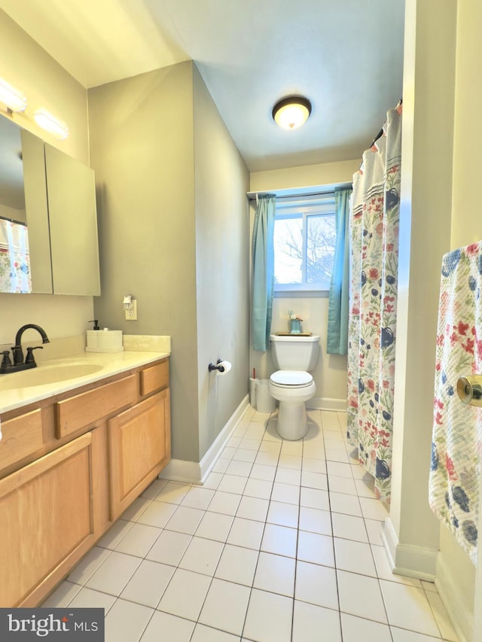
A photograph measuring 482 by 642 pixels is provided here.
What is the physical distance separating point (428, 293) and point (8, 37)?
219 centimetres

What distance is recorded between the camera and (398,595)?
0.96m

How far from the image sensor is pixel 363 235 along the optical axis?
4.95ft

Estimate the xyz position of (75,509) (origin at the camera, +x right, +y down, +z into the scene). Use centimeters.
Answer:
(-63, 72, 98)

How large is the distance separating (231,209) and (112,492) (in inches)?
79.4

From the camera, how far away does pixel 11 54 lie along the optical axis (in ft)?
4.02

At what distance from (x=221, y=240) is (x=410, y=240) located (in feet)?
4.07

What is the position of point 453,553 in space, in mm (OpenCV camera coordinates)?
(756, 829, 917)

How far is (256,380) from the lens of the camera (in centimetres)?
270

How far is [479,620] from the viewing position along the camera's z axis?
0.45 metres

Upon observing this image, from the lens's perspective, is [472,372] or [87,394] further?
[87,394]

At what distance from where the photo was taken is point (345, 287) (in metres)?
2.44

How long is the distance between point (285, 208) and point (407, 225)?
1.87 meters

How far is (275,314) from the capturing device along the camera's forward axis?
2752 millimetres

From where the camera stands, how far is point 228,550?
3.71 feet

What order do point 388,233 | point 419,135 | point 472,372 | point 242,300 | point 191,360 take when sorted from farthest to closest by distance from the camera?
point 242,300, point 191,360, point 388,233, point 419,135, point 472,372

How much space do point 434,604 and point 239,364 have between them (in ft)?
5.83

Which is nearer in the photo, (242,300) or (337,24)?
(337,24)

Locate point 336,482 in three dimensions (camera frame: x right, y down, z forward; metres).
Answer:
(0.58, 0.99, 1.57)

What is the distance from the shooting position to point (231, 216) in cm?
214

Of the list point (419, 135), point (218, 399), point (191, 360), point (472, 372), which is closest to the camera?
point (472, 372)

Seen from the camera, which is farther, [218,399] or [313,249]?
[313,249]

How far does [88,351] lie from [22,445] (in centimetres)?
88
